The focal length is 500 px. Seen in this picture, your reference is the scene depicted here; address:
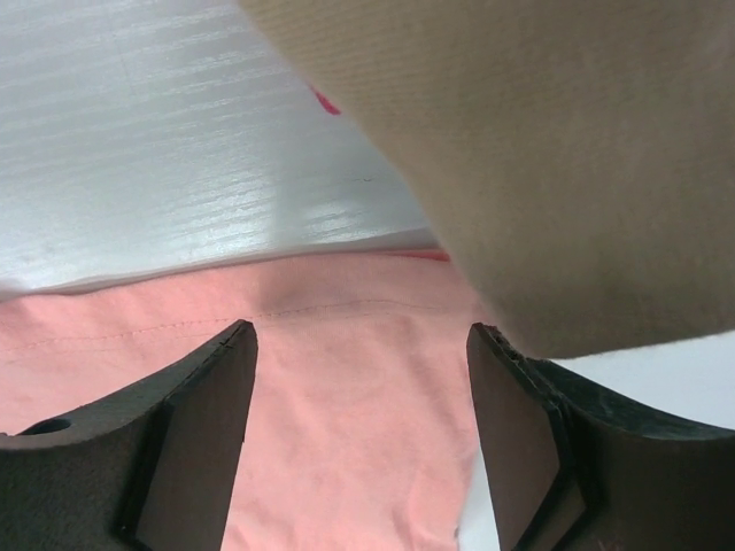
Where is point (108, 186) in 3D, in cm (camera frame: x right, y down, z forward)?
(-7.3, -2.5, 14.0)

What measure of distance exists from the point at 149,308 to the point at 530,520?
0.129m

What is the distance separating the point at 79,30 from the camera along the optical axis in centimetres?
11.7

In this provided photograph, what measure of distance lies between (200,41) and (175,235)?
5.6 centimetres

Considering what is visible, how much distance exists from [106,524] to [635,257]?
0.233 ft

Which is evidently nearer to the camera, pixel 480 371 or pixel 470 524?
pixel 480 371

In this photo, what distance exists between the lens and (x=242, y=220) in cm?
14.4

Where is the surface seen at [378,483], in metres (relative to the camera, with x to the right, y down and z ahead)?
(0.005, 0.091, 0.216)

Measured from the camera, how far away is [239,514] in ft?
0.773

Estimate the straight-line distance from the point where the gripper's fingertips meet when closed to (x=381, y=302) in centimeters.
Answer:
1.4

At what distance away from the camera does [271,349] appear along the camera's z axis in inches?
6.77

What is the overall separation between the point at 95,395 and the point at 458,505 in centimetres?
16.0

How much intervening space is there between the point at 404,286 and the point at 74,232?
0.101 m

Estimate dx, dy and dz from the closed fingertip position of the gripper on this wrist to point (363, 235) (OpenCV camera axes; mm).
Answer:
(-1, -30, -4)

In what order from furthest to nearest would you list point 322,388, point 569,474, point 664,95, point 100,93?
1. point 322,388
2. point 100,93
3. point 569,474
4. point 664,95

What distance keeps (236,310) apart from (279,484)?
100 mm

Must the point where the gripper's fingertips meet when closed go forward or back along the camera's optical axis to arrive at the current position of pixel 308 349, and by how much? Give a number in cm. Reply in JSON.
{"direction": "forward", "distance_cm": 2.2}

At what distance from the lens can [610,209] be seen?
0.044m

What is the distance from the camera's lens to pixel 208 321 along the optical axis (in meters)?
0.166

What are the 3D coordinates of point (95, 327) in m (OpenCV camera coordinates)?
(-0.093, 0.018, 0.170)

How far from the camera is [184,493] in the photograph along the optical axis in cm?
9.1

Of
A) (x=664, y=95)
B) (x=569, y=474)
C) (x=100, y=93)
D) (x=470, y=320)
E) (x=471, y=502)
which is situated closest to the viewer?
(x=664, y=95)

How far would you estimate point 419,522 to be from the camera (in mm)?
233

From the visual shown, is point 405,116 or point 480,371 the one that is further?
point 480,371

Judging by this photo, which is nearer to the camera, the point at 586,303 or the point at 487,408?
the point at 586,303

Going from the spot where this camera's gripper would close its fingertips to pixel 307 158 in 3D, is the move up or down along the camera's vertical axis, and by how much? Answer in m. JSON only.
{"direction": "up", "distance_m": 0.050}

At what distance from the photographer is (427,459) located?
0.669 ft
